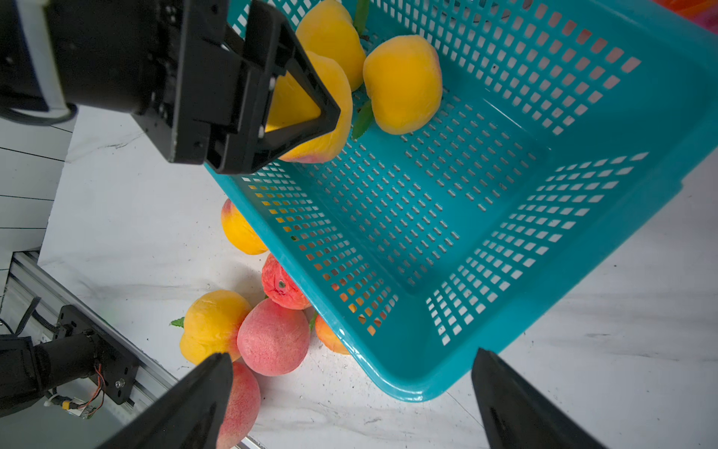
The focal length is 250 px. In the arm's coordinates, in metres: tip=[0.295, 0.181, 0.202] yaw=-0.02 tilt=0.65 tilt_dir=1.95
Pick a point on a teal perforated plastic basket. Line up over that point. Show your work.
Teal perforated plastic basket: pixel (432, 237)
Going straight down, the gripper lands at: (398, 301)
Gap right in the picture ~ 0.034 m
Gap up in the picture ~ 0.059 m
Picture right, in the arm's axes = (cos(yaw), sin(yaw)) = (cos(-0.02), sin(-0.02)) = (1.000, -0.020)
Picture up, in the arm's axes = (-sin(yaw), cos(yaw)) = (0.020, 1.000)
Move = gap right * picture right + gap up * picture up = 0.034 * (1.000, -0.020) + 0.059 * (0.020, 1.000) = (0.035, 0.058) m
Target = tip + move = (0.295, 0.181) + (0.035, 0.058) = (0.330, 0.239) m
Length of the move = sqrt(0.035**2 + 0.058**2) = 0.068 m
Lined up before moving (within 0.02 m)? 0.068 >= 0.02, so no
